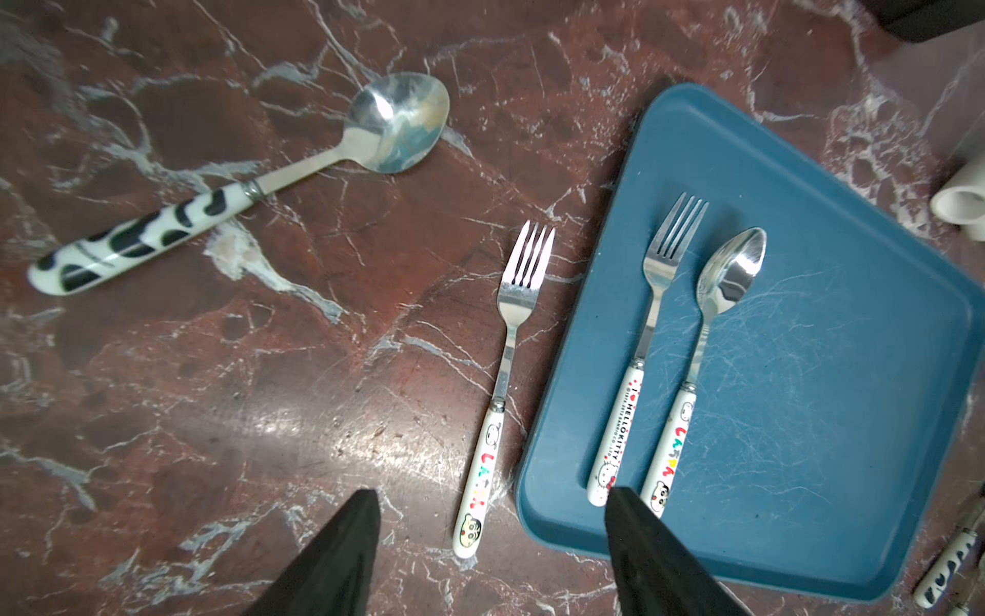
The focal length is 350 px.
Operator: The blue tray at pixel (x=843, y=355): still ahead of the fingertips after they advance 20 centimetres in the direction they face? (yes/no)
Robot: No.
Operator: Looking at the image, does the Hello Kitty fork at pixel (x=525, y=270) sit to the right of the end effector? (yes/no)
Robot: Yes.
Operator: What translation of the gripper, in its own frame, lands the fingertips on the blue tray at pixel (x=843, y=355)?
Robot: 26.8 centimetres right, then 6.1 centimetres down, then 15.6 centimetres forward.
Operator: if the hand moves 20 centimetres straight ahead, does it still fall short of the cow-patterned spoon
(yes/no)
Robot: No.
